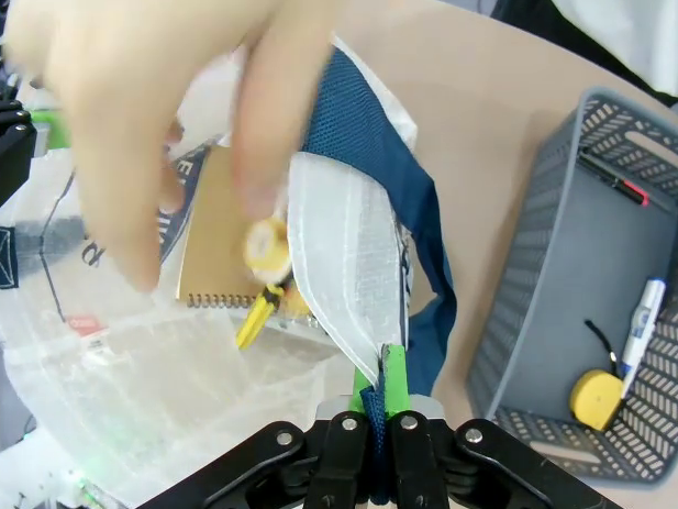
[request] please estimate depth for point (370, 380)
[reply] 12.5 centimeters
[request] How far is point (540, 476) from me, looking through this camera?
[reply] 6.8 centimeters
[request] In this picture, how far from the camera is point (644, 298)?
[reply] 34.9 centimeters
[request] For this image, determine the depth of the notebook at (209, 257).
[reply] 34.6 centimeters
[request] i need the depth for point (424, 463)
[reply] 7.7 centimeters
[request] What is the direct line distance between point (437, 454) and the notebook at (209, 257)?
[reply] 29.9 centimeters
